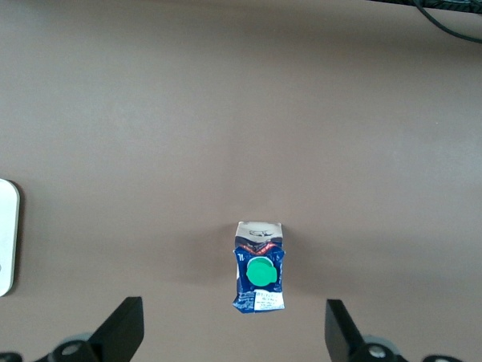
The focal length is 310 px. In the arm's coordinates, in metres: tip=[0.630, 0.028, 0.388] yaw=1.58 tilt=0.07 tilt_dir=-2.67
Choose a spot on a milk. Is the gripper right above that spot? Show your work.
Milk: pixel (259, 277)
Spot straight below the gripper: (256, 215)
Error right in the picture ≈ 0.008 m
Error up in the picture ≈ -0.049 m
Picture right, in the arm's axes = (cos(yaw), sin(yaw)) = (cos(1.58), sin(1.58)) = (-0.009, 1.000)
Picture up, in the arm's axes = (-sin(yaw), cos(yaw)) = (-1.000, -0.009)
Move = error right * picture right + error up * picture up = 0.008 * (-0.009, 1.000) + (-0.049) * (-1.000, -0.009) = (0.049, 0.008) m
New position = tip + move = (0.630, 0.028) + (0.049, 0.008) = (0.679, 0.036) m
Distance to move = sqrt(0.049^2 + 0.008^2) = 0.050 m
Lined up (within 0.02 m)? 0.050 >= 0.02, so no
